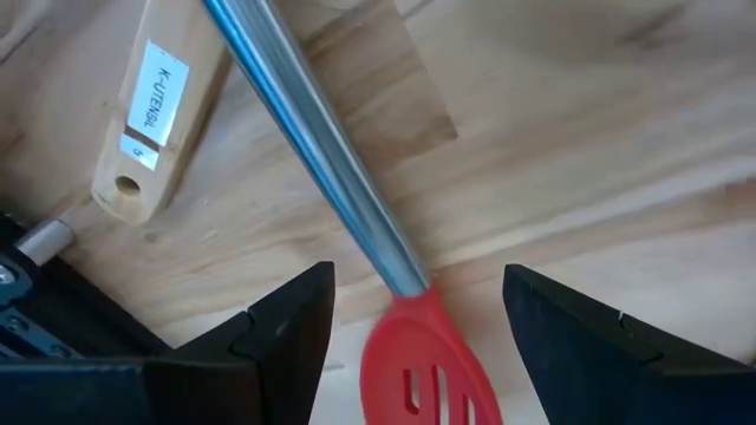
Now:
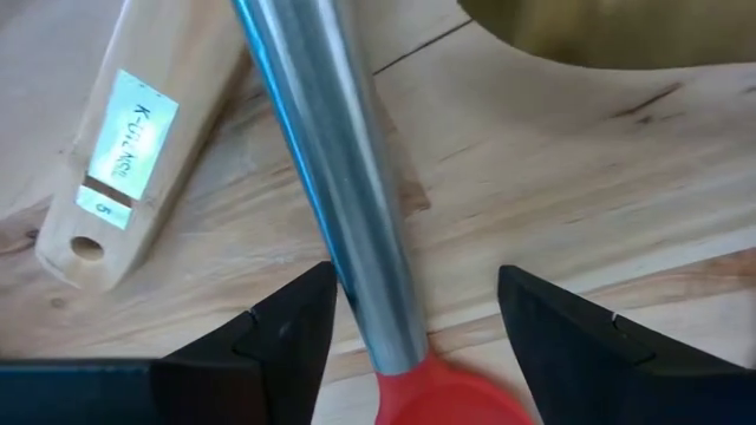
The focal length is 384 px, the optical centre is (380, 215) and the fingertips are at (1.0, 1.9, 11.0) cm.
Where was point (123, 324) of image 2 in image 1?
[202, 256]
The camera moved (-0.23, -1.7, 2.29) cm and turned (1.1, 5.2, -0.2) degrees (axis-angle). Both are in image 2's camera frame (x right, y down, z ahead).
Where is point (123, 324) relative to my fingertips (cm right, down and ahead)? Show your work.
Same point in image 1: (202, 256)
Lens distortion: small
Without the rotation = (202, 256) rotated by (-1.1, -5.2, 0.2) degrees = (157, 265)
Shift in y = 265 − 324 = -59 px
Pixels from centre = 265 − 215 = 50 px
Depth = (focal length × move down − pixels from centre × move ahead) ÷ shift = (384 × (-1.7) − 50 × 2.29) ÷ (-59) = (-652.8 − 114.5) ÷ (-59) = -767.3 ÷ (-59) = 13.0 cm
Right of the camera = (x − centre x) × depth ÷ focal length = (123 − 380) × 13.0 ÷ 384 = -8.7 cm
Down from the camera = (y − centre y) × depth ÷ focal length = (324 − 215) × 13.0 ÷ 384 = 3.7 cm
From the fingertips = (right, down, depth) − fingertips = (-8.7, 3.7, 13.0) − (1.0, 1.9, 11.0) = (-9.7, 1.8, 2.0) cm
Is that point where the fingertips would close? no
